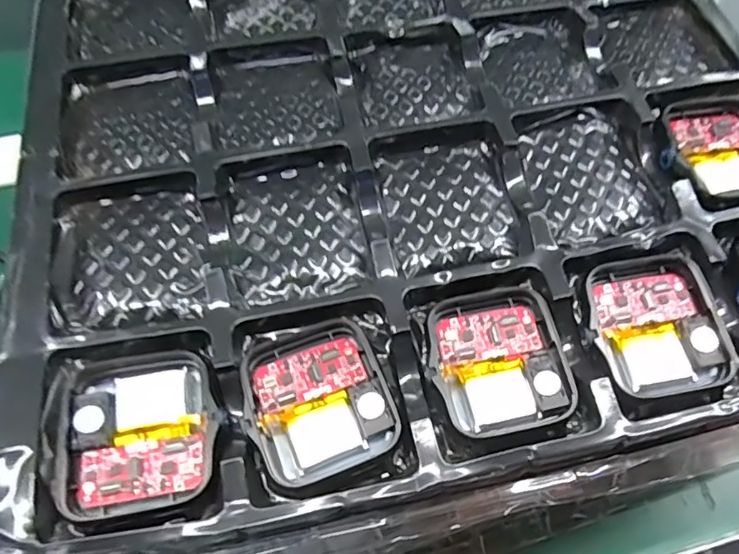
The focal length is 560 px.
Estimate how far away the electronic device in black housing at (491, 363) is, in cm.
16.2
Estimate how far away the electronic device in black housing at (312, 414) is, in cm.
15.6
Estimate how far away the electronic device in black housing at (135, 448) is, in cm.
15.0
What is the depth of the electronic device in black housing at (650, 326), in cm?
16.6
